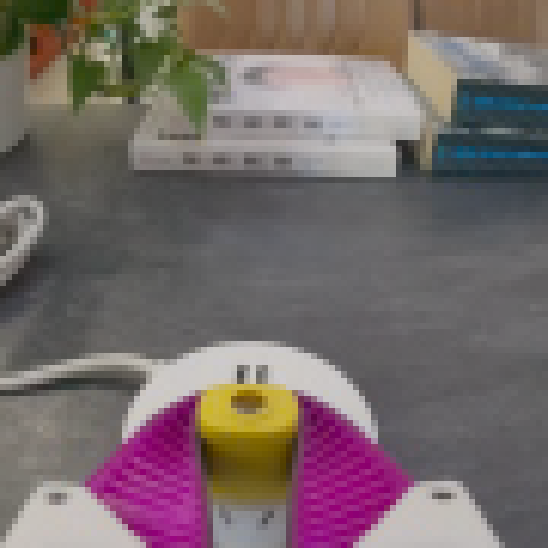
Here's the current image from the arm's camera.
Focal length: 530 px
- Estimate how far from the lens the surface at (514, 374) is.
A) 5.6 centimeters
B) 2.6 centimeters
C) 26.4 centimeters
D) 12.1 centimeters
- C) 26.4 centimeters
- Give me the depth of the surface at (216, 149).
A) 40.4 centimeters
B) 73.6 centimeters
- A) 40.4 centimeters
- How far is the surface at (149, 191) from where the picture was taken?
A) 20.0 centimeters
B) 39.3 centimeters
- B) 39.3 centimeters
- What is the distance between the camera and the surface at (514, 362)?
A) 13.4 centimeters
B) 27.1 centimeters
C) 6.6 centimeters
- B) 27.1 centimeters
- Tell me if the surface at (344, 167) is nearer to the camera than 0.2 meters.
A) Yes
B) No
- B) No
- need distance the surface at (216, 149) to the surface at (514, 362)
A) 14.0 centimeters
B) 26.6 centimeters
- B) 26.6 centimeters
